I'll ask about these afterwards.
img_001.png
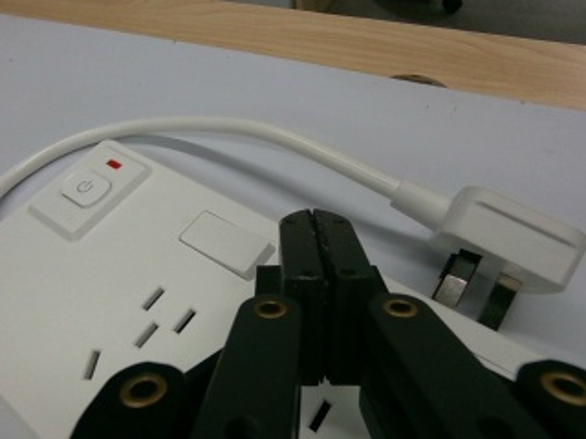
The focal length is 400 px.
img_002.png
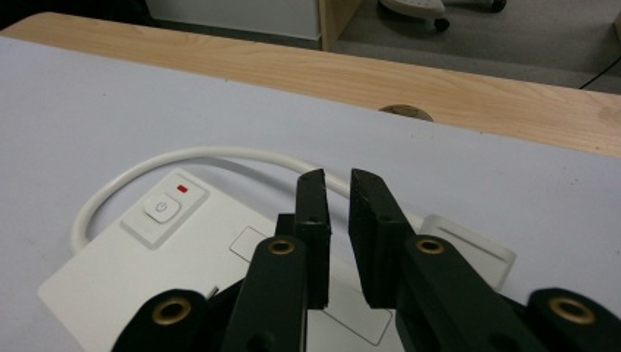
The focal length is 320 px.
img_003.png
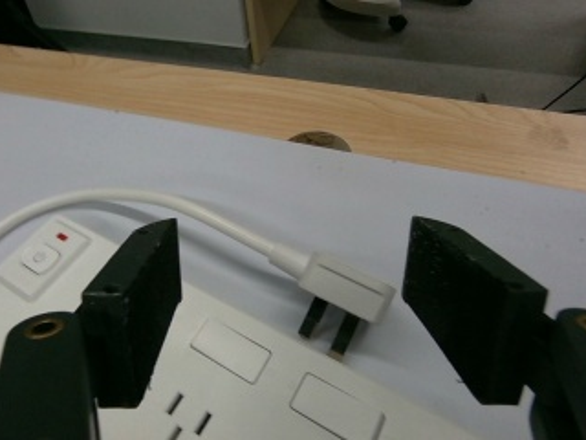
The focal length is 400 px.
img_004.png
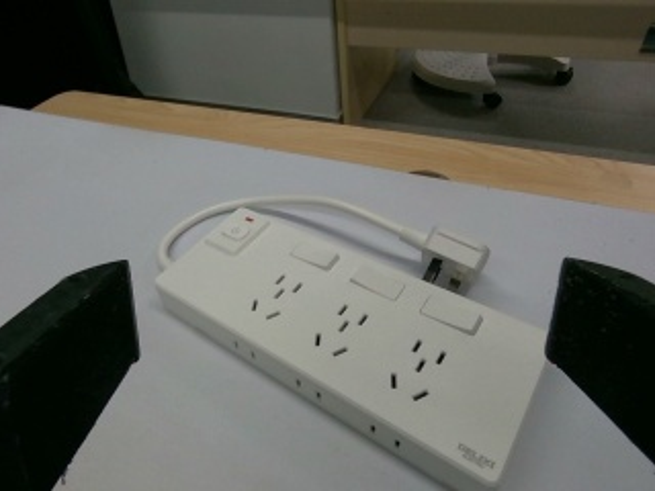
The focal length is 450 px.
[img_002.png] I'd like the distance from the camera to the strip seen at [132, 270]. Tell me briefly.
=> Roughly 5.5in.
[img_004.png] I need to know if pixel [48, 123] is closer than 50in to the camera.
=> Yes
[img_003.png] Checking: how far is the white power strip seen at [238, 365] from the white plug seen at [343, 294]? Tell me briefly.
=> roughly 1.9in
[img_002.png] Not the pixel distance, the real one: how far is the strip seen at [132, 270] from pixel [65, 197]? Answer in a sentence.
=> That's roughly 4.2in.
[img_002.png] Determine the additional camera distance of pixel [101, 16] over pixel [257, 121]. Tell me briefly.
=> Roughly 36.1in farther from the camera.
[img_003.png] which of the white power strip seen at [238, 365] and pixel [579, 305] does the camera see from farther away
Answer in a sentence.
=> I think pixel [579, 305].
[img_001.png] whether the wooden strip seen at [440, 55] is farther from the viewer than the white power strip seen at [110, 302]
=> Yes
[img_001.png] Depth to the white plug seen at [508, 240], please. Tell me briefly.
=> Around 4.4in.
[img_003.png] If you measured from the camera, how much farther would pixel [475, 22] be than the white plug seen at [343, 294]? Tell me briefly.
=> Roughly 57.8in.
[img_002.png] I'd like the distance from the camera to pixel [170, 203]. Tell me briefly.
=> Depth: 6.3in.
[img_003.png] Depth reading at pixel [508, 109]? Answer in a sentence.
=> It's about 12.1in away.
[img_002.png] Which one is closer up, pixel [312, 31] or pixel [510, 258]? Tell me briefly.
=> Should be pixel [510, 258].
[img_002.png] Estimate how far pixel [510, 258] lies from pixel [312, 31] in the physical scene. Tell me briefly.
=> Roughly 55.7in.
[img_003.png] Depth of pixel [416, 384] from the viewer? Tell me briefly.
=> Roughly 6.6in.
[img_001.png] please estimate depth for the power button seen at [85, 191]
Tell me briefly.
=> 5.5in, roughly.
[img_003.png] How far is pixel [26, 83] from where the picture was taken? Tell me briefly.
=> Somewhere near 14.0in.
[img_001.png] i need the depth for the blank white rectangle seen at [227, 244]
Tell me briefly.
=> Close to 4.9in.
